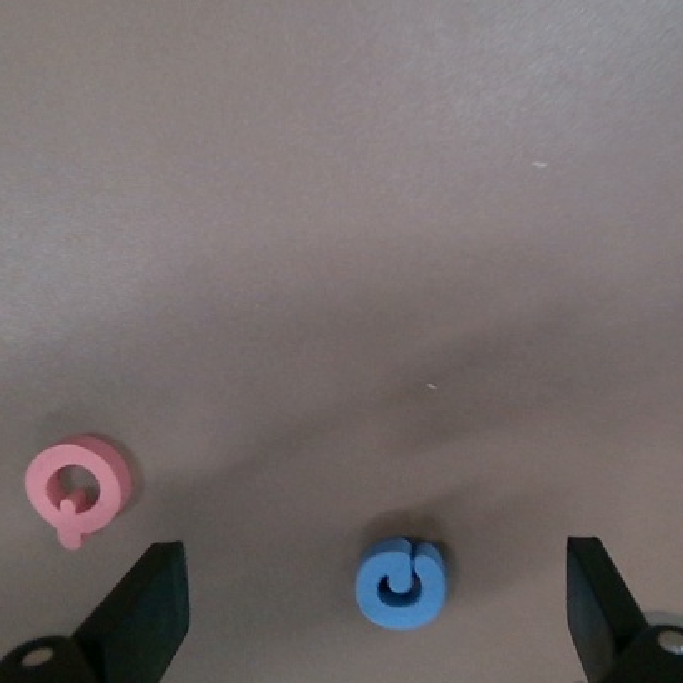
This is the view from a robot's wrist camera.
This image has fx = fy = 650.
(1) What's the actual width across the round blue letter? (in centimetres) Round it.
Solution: 3 centimeters
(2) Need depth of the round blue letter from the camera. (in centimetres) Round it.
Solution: 22 centimeters
